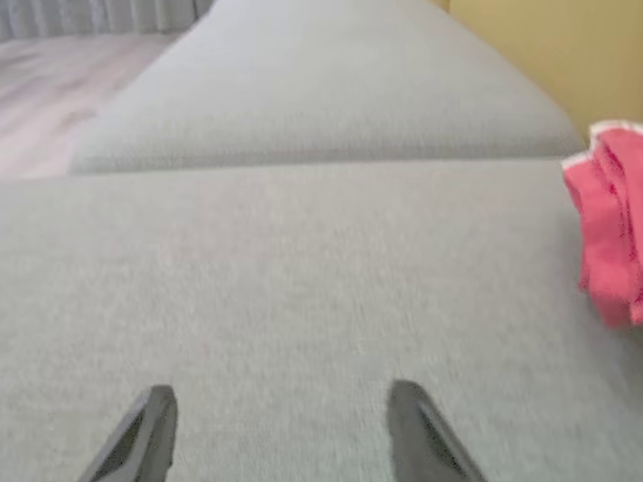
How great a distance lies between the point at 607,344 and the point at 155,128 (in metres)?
0.513

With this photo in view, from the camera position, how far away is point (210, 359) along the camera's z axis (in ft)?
0.702

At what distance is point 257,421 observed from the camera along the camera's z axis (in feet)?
0.613

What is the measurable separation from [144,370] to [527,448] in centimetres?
13.6

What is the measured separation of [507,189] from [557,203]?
0.031 m

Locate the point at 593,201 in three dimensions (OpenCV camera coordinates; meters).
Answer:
(0.102, -0.014, 0.234)

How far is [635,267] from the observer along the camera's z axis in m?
0.200

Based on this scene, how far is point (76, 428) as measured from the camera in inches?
7.21

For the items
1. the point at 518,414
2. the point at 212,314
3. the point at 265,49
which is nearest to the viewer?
the point at 518,414

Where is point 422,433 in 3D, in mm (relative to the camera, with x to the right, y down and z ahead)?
(17, 32, 93)

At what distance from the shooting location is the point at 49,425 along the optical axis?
18.4cm

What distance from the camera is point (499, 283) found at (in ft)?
0.870

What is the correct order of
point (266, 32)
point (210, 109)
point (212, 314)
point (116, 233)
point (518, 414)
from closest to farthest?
point (518, 414) < point (212, 314) < point (116, 233) < point (210, 109) < point (266, 32)

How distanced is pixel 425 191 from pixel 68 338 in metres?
0.227

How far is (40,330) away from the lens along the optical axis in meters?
0.230

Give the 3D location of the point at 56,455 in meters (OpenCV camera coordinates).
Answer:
(-0.086, 0.069, 0.173)

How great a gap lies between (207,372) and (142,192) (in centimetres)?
19.3

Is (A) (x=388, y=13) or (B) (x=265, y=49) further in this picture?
(A) (x=388, y=13)

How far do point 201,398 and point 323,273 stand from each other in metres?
0.095

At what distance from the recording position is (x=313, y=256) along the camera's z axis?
0.935 ft

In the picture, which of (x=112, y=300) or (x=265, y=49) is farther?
(x=265, y=49)

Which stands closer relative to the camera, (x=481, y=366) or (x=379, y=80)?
(x=481, y=366)

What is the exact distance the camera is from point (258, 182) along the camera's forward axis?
0.386 m
